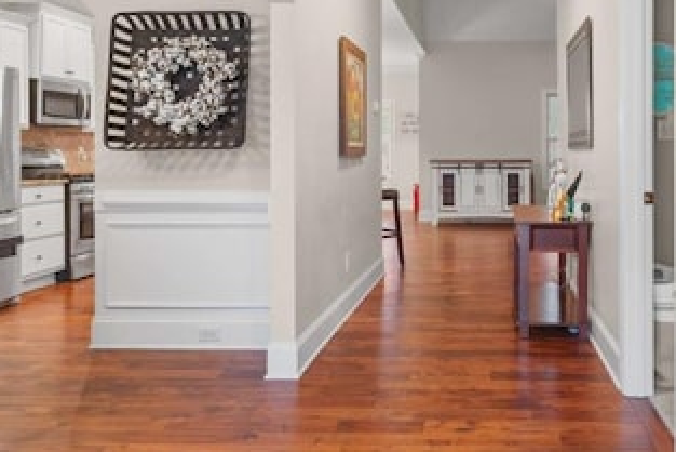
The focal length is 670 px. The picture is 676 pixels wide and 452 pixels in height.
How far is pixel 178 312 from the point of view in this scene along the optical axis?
13.5ft

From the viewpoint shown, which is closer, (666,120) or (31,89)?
(666,120)

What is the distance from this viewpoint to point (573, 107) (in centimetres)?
426

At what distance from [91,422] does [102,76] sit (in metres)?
1.88

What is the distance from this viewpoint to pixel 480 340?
3.87 metres

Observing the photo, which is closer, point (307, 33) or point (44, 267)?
point (307, 33)

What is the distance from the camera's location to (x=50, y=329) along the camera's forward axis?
4651mm

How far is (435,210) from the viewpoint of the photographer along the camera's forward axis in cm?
1027

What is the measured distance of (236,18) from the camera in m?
3.84

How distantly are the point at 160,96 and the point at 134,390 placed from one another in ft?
4.99

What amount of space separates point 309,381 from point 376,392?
377 mm

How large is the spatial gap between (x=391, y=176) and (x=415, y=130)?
1010 mm

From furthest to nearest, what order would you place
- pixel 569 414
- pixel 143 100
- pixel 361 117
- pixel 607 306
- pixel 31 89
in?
pixel 31 89
pixel 361 117
pixel 143 100
pixel 607 306
pixel 569 414

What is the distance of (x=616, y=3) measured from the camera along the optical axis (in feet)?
9.54

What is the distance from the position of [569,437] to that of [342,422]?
0.91 metres

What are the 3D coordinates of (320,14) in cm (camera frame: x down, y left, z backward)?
(-120, 8, -384)

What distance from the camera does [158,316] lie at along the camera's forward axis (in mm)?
4132

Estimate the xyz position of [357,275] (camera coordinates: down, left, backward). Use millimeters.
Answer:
(351, -169, -4985)

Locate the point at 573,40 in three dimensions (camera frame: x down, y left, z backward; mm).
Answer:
(-1235, -1558, -4205)

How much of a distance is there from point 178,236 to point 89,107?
3.14 meters

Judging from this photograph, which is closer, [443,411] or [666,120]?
[443,411]

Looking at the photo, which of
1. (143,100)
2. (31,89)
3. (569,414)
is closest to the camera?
(569,414)

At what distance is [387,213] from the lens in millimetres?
12398
